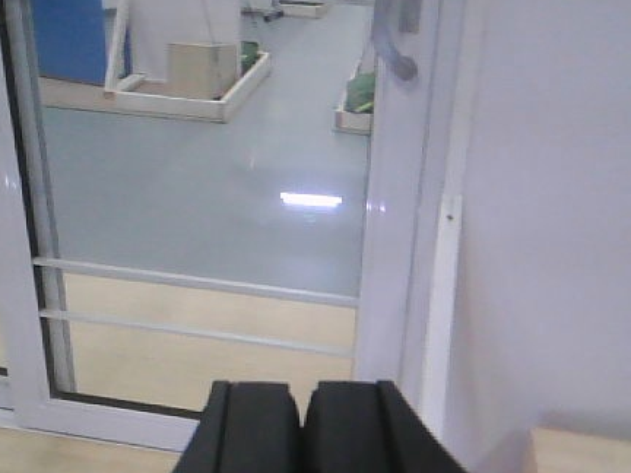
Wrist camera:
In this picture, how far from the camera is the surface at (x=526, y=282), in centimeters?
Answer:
I'd say 111.7 cm.
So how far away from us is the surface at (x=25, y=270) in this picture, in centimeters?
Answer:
Roughly 126.5 cm from the viewpoint.
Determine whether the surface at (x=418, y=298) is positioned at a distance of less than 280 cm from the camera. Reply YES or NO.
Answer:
YES
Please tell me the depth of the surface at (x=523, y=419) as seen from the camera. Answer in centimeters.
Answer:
Approximately 121.8 cm.
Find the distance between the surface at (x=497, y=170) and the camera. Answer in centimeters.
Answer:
Approximately 105.5 cm.
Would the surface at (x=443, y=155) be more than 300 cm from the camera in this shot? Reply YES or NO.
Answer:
NO
